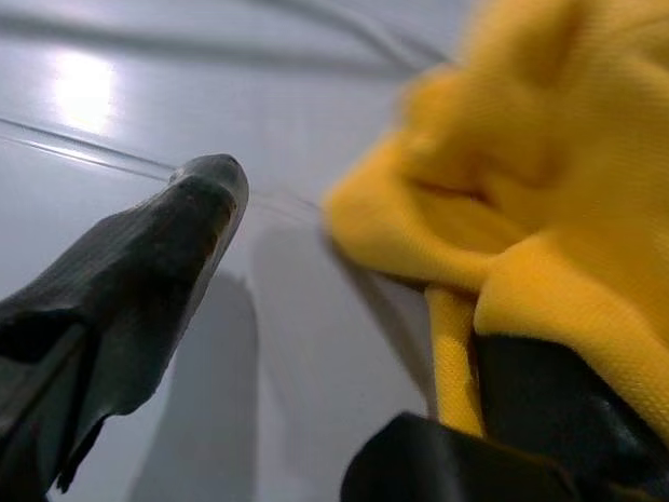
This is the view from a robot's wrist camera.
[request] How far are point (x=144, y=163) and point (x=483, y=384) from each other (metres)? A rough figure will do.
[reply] 0.08m.
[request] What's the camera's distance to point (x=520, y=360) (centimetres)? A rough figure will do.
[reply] 7cm.
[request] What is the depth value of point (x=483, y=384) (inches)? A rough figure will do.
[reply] 3in.
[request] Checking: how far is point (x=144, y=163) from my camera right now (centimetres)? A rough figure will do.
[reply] 10cm.
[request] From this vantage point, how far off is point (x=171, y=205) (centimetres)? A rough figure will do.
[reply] 7cm.
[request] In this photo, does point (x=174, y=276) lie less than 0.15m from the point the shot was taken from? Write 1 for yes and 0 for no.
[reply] 1
